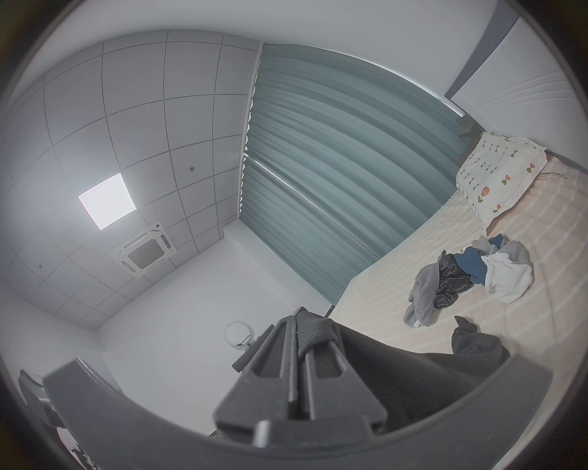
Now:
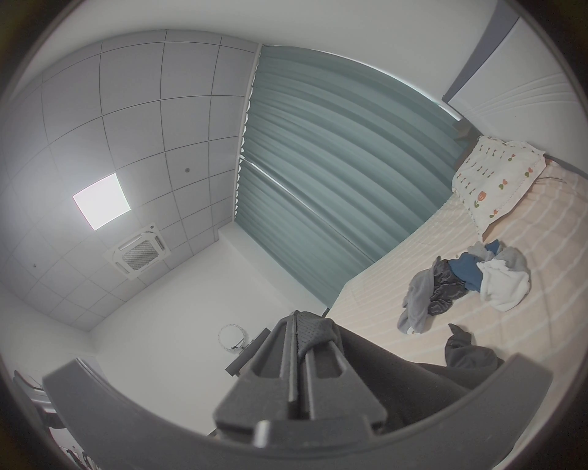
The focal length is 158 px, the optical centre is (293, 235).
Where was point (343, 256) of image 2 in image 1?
[348, 253]
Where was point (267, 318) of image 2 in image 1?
[272, 315]
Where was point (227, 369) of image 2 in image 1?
[233, 365]
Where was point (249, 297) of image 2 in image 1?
[254, 294]
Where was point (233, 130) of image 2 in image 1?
[236, 128]
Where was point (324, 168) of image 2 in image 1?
[328, 165]
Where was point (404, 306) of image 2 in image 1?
[410, 300]
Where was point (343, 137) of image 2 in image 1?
[347, 134]
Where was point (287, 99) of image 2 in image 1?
[290, 97]
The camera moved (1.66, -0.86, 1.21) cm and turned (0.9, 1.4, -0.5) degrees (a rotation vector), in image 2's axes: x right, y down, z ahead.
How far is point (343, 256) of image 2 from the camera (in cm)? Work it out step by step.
Same point in image 1: (348, 253)
Lens distortion: small
Corrected for the turn = (348, 253) rotated by (-0.9, -1.4, 0.5) degrees = (344, 256)
Parallax in x = 344 - 343 = 1 px, too small to triangulate
Depth by eye ~ 216.6 cm
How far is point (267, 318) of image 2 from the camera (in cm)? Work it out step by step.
Same point in image 1: (272, 315)
Lens distortion: too large to triangulate
Depth by eye ~ 289.8 cm
